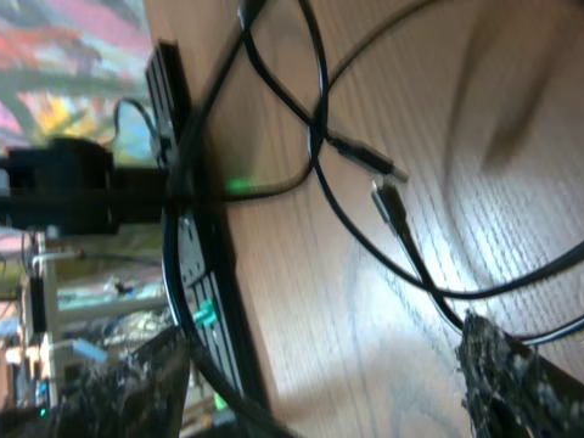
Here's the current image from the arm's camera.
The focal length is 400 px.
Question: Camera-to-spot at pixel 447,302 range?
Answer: 216 mm.

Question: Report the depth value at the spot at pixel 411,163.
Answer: 231 mm.

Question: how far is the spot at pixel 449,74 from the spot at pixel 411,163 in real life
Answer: 53 mm.

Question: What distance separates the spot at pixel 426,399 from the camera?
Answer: 228 mm.

